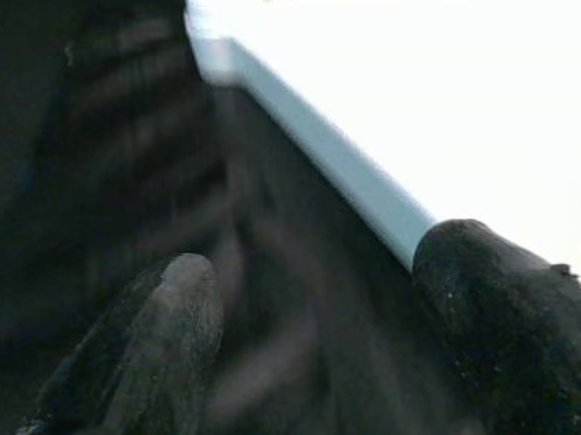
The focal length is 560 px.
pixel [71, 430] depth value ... 60 mm
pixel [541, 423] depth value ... 67 mm
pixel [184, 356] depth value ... 80 mm
